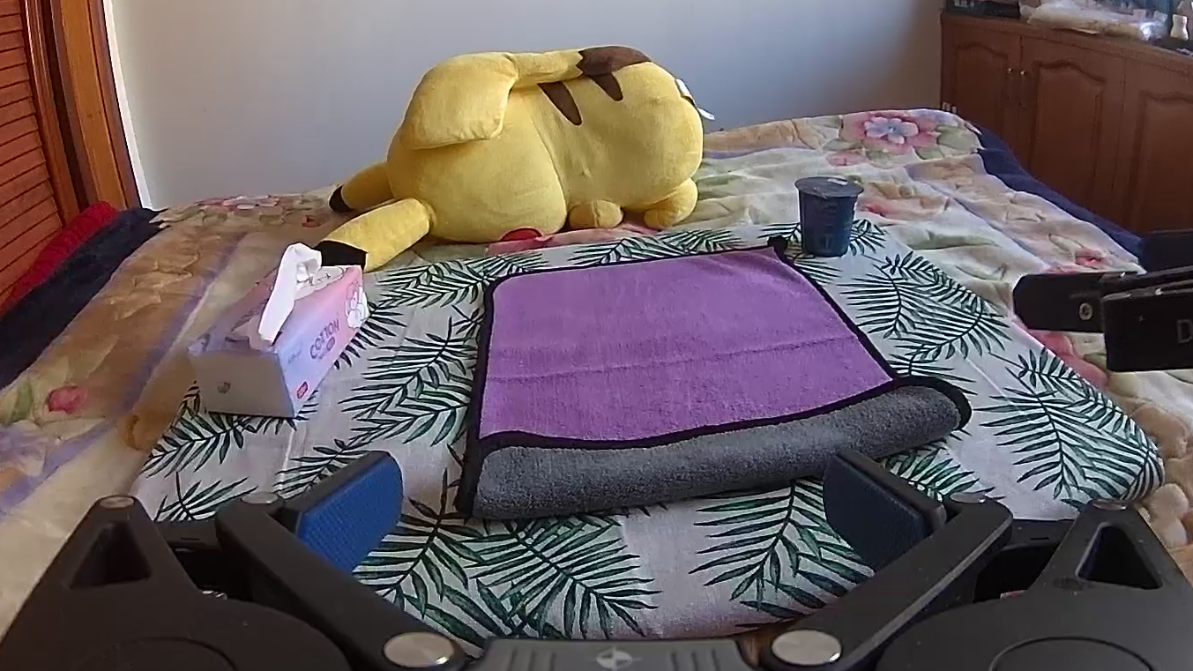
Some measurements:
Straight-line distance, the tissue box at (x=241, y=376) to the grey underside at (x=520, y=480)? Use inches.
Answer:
9.1 in
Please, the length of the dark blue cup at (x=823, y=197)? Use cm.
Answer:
8.0 cm
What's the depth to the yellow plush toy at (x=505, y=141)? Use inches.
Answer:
28.6 in
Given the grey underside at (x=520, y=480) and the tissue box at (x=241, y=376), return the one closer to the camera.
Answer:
the grey underside
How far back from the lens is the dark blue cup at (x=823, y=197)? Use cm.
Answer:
60.2 cm
